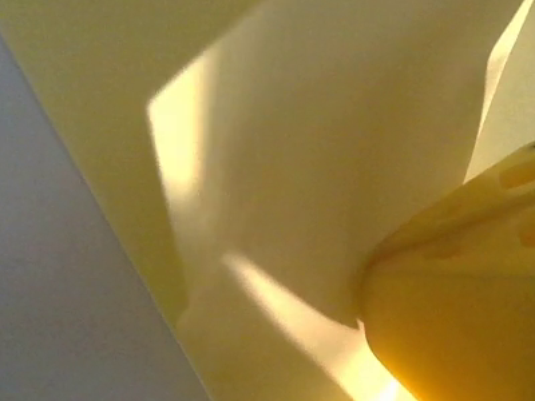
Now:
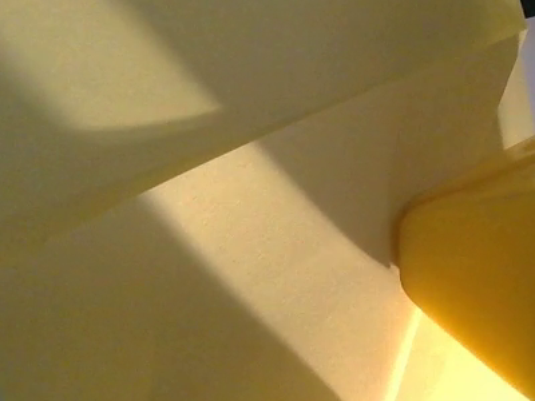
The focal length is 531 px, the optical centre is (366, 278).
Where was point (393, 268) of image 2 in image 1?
moved
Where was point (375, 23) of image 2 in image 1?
out of view
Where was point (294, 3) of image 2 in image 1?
out of view
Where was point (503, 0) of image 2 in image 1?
out of view
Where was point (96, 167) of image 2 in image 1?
out of view
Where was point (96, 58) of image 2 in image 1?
out of view
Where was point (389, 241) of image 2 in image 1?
moved
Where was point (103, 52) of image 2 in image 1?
out of view
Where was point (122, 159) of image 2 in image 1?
out of view
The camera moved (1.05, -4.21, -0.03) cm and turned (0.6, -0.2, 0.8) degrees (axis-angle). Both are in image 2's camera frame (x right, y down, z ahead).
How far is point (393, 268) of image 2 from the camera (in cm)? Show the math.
Match in image 1: it moved, so can't triangulate
Depth ≈ 9.2 cm
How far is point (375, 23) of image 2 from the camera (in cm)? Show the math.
Match in image 1: out of view, so can't triangulate
Depth ≈ 8.2 cm
